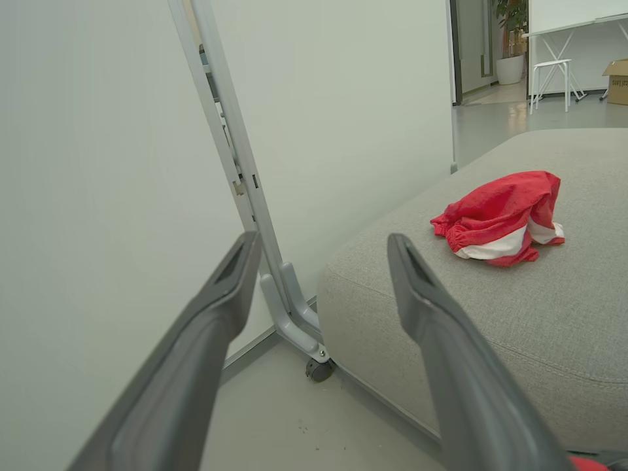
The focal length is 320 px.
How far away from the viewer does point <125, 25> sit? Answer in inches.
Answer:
21.8 in
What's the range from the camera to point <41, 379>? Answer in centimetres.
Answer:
57.5 cm
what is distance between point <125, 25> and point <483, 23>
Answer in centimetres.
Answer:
519.6 cm
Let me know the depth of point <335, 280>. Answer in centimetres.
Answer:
62.7 cm
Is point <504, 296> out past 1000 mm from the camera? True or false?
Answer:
False
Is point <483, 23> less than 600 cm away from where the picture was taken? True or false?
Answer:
True
